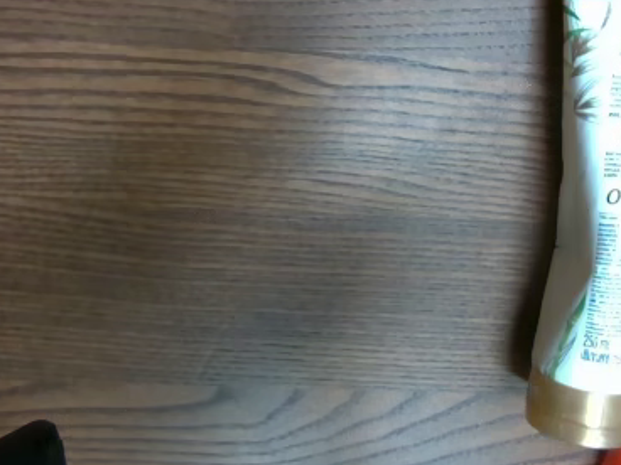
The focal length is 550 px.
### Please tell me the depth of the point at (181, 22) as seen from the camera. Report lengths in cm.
about 24.7 cm

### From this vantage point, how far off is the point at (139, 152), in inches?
about 10.1 in

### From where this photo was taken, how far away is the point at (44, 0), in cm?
about 24.7 cm

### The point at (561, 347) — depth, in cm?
about 22.7 cm

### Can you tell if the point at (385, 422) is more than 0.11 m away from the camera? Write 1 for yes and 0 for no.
1

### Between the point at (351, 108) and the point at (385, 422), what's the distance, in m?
about 0.160 m

